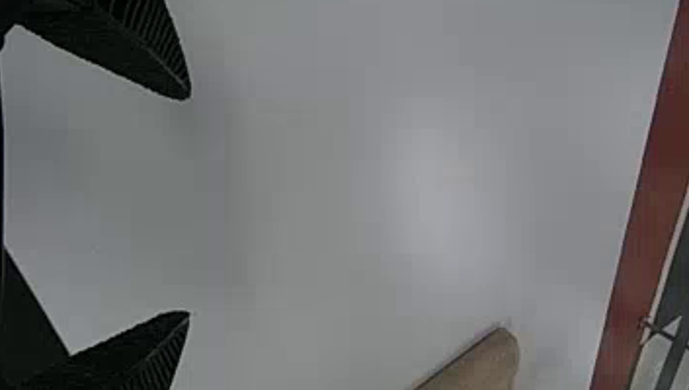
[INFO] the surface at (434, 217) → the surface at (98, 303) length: 250 millimeters
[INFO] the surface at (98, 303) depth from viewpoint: 246 millimeters
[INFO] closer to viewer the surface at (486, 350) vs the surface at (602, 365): the surface at (486, 350)
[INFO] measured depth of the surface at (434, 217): 359 millimeters
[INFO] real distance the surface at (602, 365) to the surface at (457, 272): 3276 millimeters
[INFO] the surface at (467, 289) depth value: 418 millimeters
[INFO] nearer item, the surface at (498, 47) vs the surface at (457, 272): the surface at (498, 47)
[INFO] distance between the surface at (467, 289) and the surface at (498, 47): 229 millimeters
